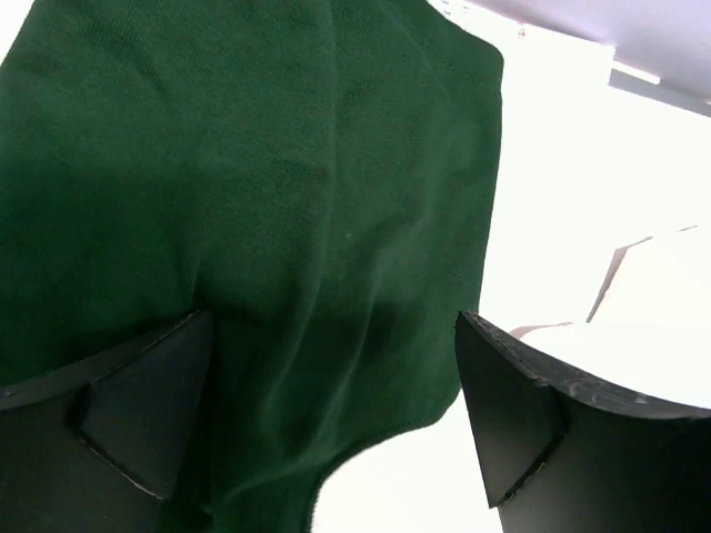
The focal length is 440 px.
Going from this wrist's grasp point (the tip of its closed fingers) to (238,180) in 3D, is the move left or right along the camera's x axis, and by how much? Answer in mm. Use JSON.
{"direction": "left", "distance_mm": 28}

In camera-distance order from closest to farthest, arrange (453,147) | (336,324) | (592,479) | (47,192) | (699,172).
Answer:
(592,479), (47,192), (336,324), (453,147), (699,172)

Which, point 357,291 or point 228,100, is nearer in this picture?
point 228,100

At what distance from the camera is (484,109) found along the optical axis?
0.200 metres

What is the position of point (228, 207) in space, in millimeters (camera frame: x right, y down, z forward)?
(-36, -20, 133)

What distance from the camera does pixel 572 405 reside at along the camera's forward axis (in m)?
0.071

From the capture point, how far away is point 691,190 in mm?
310

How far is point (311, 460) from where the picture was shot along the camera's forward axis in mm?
171

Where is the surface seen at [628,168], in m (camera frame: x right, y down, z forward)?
(0.175, -0.064, 0.268)

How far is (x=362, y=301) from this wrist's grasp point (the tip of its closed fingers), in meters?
0.023

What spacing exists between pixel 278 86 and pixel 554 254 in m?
0.179

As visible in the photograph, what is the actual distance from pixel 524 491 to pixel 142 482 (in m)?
0.086

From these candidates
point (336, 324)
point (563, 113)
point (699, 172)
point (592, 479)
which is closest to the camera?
point (592, 479)

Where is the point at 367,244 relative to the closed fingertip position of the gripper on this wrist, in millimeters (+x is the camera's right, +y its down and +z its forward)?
(13, -27, 18)

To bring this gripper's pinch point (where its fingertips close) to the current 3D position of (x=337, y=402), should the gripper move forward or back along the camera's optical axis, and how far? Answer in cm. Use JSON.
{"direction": "forward", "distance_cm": 2.3}

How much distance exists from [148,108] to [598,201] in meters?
0.245

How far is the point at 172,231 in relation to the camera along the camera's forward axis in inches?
5.09

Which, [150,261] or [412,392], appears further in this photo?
[412,392]

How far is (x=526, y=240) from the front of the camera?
22.8cm

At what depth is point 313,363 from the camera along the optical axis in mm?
162

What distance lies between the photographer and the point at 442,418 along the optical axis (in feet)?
0.700

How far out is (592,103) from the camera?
244 millimetres

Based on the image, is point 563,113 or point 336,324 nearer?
point 336,324

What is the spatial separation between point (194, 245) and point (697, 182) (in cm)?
35.4

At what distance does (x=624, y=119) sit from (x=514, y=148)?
99mm

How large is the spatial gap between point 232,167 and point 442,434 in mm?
161

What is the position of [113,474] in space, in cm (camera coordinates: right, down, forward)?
(-4.8, 4.2, 8.9)
